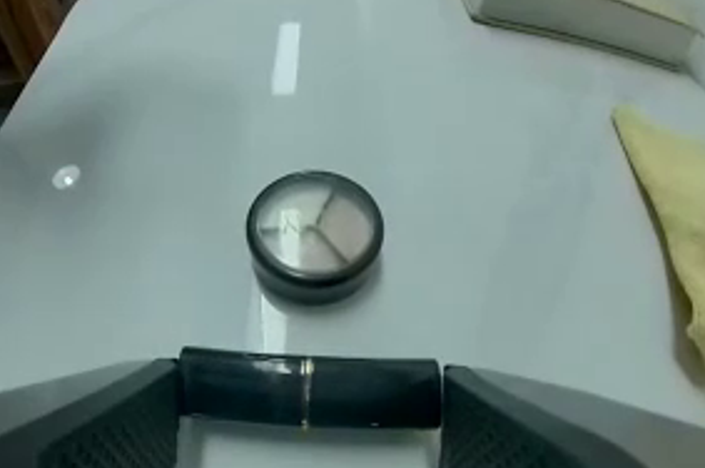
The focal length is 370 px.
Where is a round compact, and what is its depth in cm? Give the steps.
Pixel: (315, 232)
Edge pixels: (247, 237), (382, 237)
Size in the image = 382 - 247 = 135 px
Physical size ≈ 4.7 cm
Distance = focal length · physical size / size in the image = 370 · 4.7 / 135 = 12.9 cm
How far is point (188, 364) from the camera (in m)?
0.106
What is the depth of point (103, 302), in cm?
12.9
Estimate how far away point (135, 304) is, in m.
0.129
